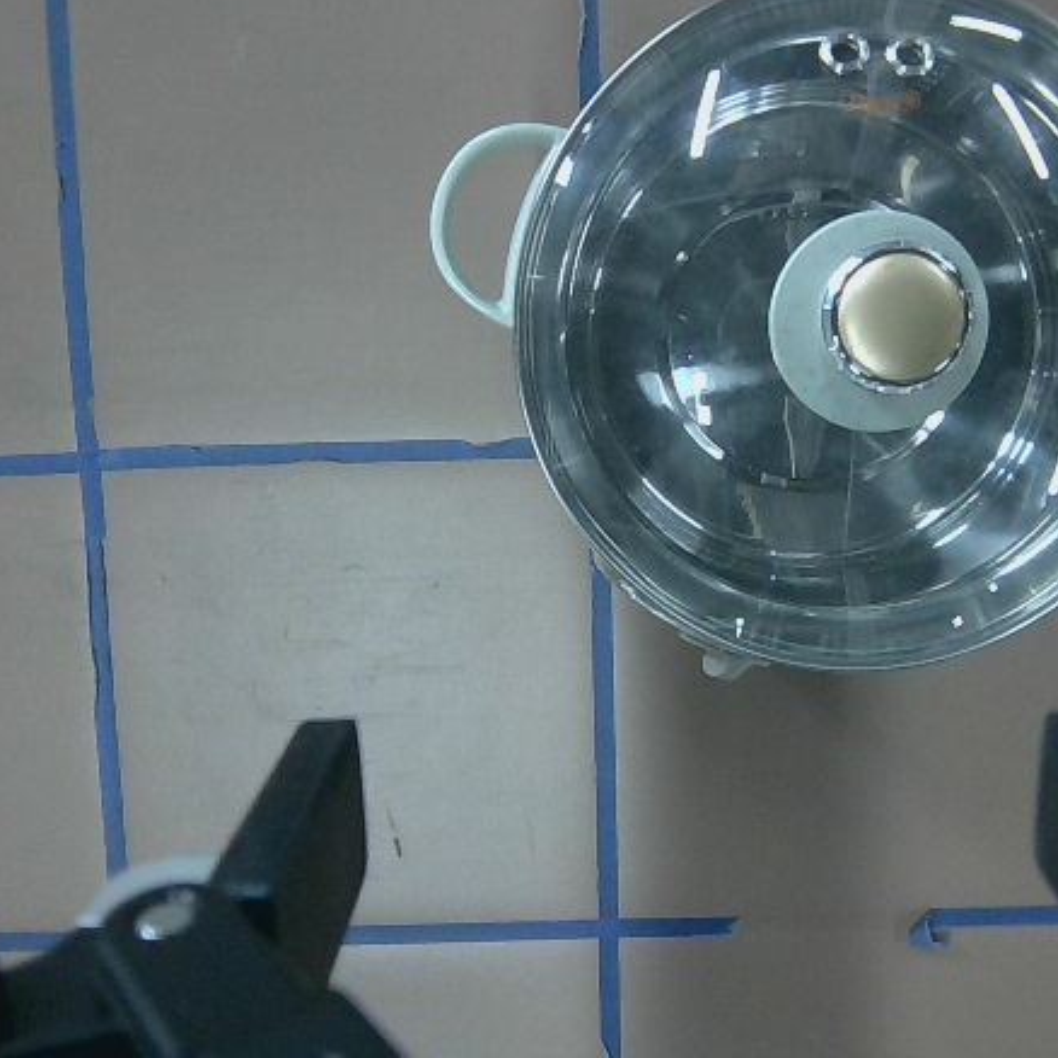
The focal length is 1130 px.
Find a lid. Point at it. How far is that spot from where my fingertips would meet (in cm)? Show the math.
Where the fingertips would meet: pixel (697, 748), depth ≈ 15.9 cm
Lid: pixel (670, 382), depth ≈ 45.8 cm
Forward = object depth - fingertip depth = 45.8 - 15.9 = 29.9 cm
Right of the fingertips ≈ 1.0 cm
Down from the fingertips ≈ -7.6 cm
Distance = √(forward² + right² + down²) = √(29.9² + 1.0² + (-7.6)²) = 30.9 cm
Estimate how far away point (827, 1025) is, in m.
0.557
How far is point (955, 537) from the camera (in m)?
0.429
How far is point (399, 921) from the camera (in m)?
0.551
